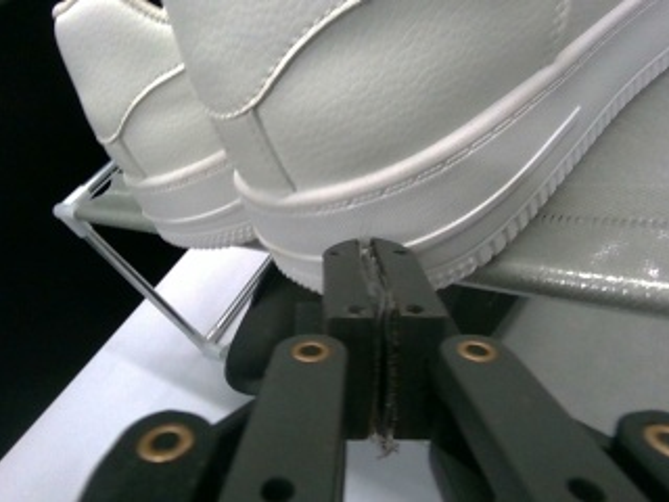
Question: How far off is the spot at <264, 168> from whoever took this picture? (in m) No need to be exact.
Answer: 0.11 m

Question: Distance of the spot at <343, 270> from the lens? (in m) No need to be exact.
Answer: 0.09 m

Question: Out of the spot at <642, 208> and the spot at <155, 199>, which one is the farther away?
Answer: the spot at <155, 199>

